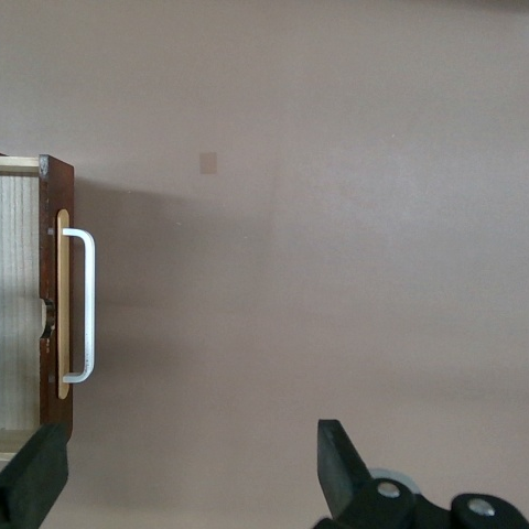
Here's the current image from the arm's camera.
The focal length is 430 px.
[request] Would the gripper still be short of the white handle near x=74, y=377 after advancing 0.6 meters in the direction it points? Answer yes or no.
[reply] no
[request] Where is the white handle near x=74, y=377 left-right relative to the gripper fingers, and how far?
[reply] 5.9 inches left
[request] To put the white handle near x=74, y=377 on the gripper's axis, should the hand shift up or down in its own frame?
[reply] down
